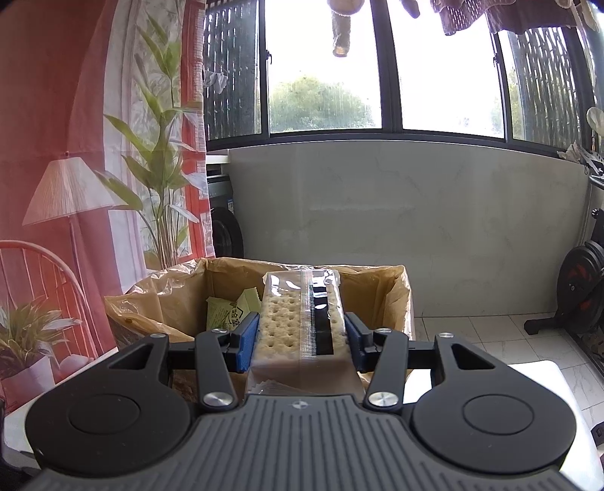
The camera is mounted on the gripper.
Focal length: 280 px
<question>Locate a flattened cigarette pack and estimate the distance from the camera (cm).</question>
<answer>I don't see a flattened cigarette pack.</answer>
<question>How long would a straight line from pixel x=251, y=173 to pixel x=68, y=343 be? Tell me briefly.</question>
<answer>The segment joining pixel x=251, y=173 and pixel x=68, y=343 has a length of 126.8 cm.</answer>
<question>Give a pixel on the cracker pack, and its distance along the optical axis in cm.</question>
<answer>x=302, y=321, 12.3 cm</answer>
